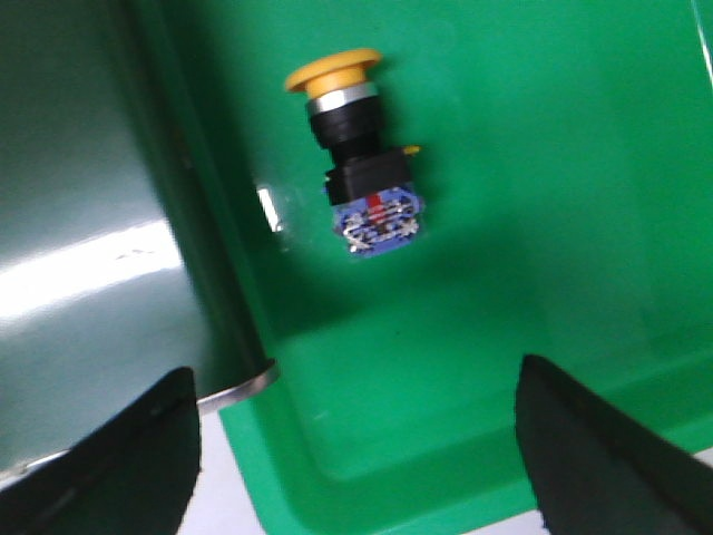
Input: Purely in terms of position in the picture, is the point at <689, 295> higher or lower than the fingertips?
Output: The point at <689, 295> is higher in the picture.
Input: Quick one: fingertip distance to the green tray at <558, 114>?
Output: Around 178 millimetres to the green tray at <558, 114>.
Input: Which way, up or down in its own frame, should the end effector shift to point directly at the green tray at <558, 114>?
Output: It's up in the gripper's frame.
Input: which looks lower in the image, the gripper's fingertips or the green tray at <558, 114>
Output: In the image, the gripper's fingertips appear lower than the green tray at <558, 114>.
